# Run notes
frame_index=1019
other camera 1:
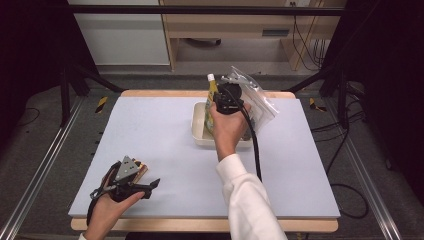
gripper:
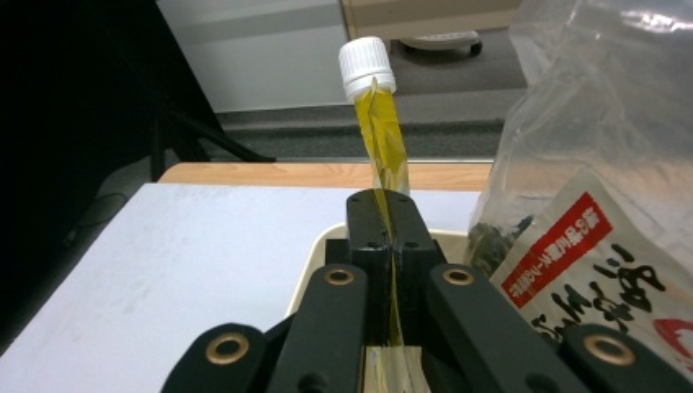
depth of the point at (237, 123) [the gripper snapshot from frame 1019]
1.70m.
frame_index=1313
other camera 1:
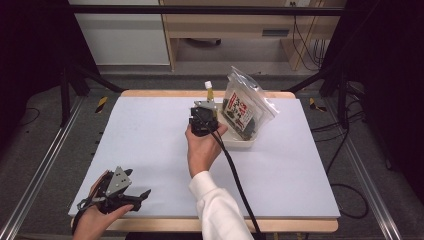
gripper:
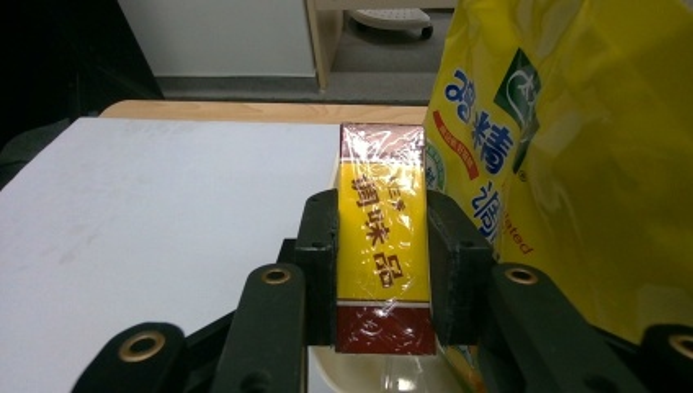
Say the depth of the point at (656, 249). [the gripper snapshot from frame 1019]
0.09m.
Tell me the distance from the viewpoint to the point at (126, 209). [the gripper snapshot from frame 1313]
0.32m.
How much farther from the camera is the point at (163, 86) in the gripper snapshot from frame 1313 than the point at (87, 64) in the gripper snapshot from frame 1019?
0.25m.
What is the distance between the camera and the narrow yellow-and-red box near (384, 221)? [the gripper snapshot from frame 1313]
0.10m.
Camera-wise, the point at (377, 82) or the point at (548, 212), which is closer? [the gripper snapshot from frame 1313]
The point at (548, 212).
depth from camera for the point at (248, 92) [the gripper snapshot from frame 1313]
1.46m.
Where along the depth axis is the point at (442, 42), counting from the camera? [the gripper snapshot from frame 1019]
1.63m.
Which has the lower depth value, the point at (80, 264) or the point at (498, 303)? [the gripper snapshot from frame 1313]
The point at (498, 303).
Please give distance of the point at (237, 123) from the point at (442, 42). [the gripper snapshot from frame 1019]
1.03m.
